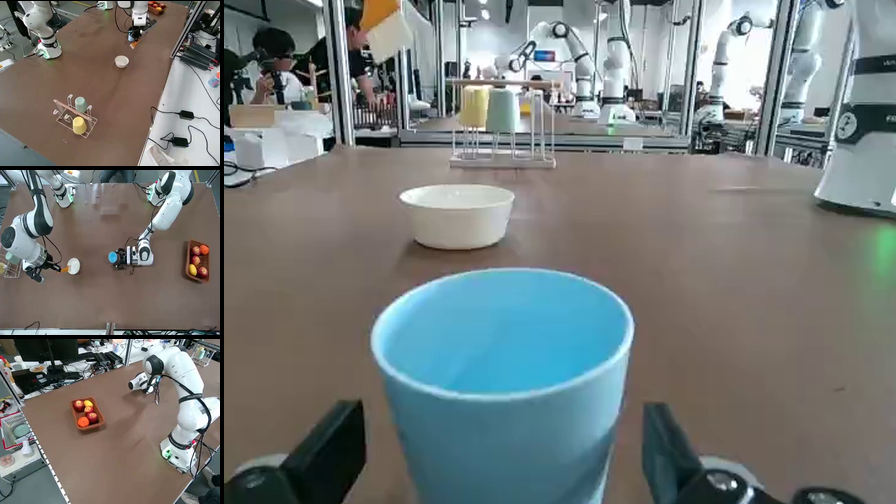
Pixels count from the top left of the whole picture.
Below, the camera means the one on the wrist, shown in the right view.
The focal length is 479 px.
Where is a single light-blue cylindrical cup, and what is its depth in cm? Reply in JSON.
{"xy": [503, 407], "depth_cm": 11.2}
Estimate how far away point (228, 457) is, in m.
0.20
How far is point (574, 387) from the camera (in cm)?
11.7
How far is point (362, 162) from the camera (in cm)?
106.3
